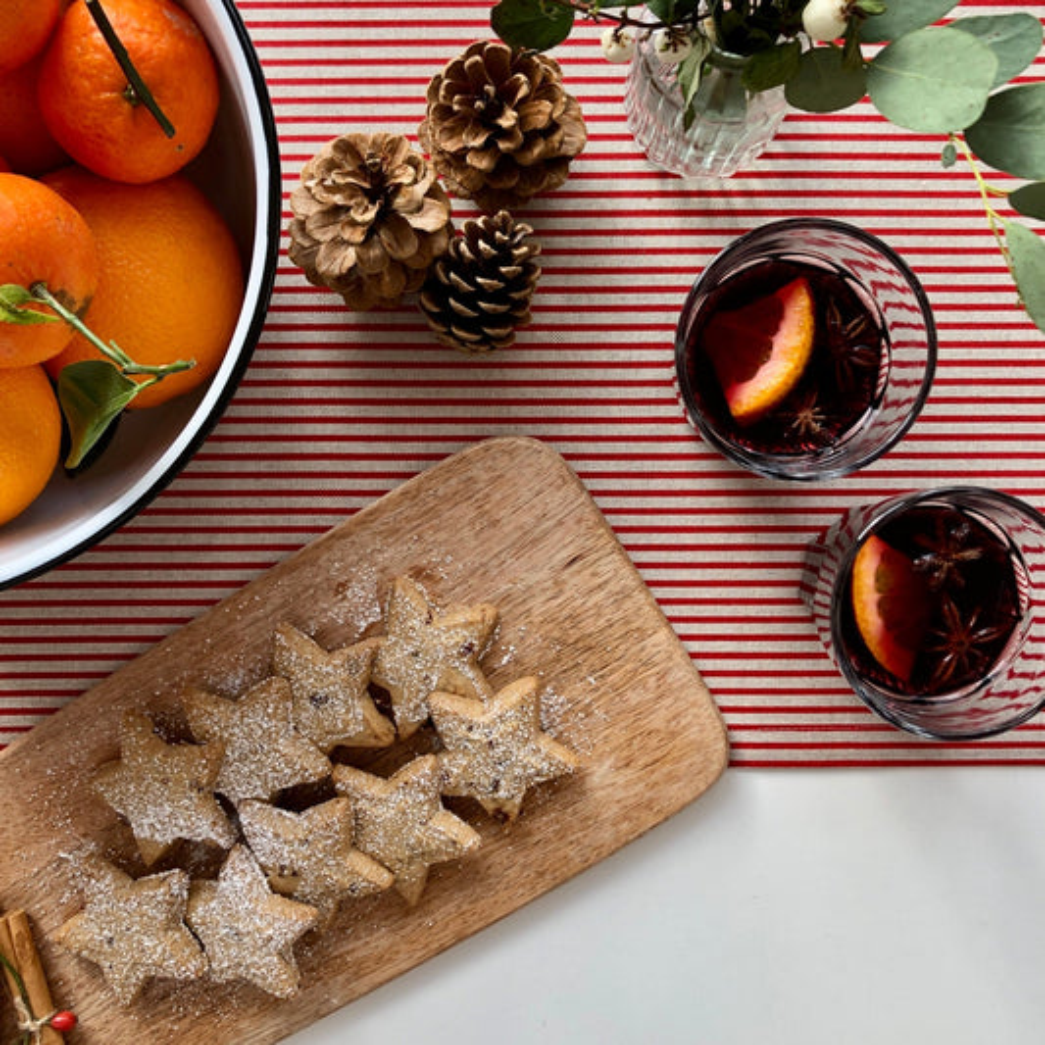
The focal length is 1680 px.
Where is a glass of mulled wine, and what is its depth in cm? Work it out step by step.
Position in the image: (804, 349)
Edge pixels: (712, 446), (896, 255)
Apparent size = sqrt((896 - 712)^2 + (446 - 255)^2) = 265 px
Actual size: about 9.6 cm
Distance from the camera = focal length * actual size / apparent size = 1680 * 9.6 / 265 = 60.9 cm
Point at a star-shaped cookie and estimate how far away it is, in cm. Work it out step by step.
Position in the image: (430, 651)
Edge pixels: (398, 732), (451, 606)
Apparent size = sqrt((451 - 398)^2 + (732 - 606)^2) = 137 px
Actual size: about 5.1 cm
Distance from the camera = focal length * actual size / apparent size = 1680 * 5.1 / 137 = 62.5 cm
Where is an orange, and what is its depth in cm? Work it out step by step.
Position in the image: (157, 275)
Edge pixels: (126, 185), (193, 387)
Apparent size = sqrt((193 - 126)^2 + (387 - 185)^2) = 213 px
Actual size: about 6.8 cm
Distance from the camera = focal length * actual size / apparent size = 1680 * 6.8 / 213 = 53.6 cm
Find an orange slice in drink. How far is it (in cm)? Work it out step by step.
Position in the image: (761, 349)
Edge pixels: (730, 412), (800, 279)
Apparent size = sqrt((800 - 730)^2 + (412 - 279)^2) = 150 px
Actual size: about 5.4 cm
Distance from the camera = focal length * actual size / apparent size = 1680 * 5.4 / 150 = 60.5 cm
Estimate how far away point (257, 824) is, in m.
0.625
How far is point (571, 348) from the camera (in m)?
0.639
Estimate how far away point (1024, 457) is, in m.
0.643
